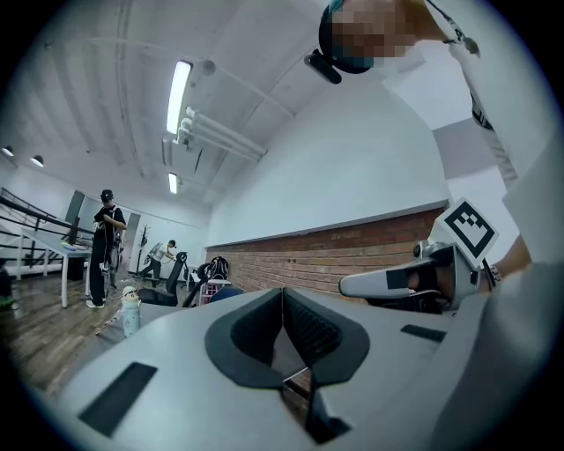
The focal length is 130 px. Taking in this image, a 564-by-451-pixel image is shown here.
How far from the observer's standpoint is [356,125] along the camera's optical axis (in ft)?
2.824

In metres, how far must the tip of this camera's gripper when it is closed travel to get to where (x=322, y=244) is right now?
0.979

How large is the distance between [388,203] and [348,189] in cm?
27.7

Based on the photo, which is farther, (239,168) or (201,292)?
(239,168)

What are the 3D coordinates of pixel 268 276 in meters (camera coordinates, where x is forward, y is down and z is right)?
(1.446, 0.584, -0.155)

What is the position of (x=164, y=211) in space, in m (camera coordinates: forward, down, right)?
(3.989, -0.485, -4.376)

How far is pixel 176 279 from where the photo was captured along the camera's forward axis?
156.0cm

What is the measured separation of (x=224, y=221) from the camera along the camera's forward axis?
9.745ft

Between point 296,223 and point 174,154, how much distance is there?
2.797m

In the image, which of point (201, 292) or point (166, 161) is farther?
point (166, 161)

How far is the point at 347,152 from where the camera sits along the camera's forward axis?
0.884 meters

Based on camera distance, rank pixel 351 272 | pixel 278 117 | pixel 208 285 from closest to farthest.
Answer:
pixel 351 272 < pixel 278 117 < pixel 208 285

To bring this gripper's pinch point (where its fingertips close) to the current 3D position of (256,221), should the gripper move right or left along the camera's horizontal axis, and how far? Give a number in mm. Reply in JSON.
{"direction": "left", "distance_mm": 329}

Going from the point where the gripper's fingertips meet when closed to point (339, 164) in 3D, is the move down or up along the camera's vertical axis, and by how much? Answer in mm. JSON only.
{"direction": "up", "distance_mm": 520}

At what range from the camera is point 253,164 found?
2.408 metres

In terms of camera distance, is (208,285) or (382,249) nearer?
(382,249)

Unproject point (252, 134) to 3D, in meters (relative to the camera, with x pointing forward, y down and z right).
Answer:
(2.117, -1.652, -0.537)

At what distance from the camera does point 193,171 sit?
259.0 centimetres

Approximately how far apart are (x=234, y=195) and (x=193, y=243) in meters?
3.251

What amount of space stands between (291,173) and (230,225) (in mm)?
1678

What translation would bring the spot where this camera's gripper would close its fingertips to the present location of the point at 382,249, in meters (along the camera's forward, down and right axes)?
(0.574, 0.097, 0.601)

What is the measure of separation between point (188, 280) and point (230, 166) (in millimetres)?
3780

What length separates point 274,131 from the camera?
6.749 ft

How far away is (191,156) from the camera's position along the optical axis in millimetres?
2133

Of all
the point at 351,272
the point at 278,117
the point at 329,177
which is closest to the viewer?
the point at 351,272

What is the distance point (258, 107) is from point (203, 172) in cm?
234.2

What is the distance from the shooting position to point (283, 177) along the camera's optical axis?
146.9 centimetres
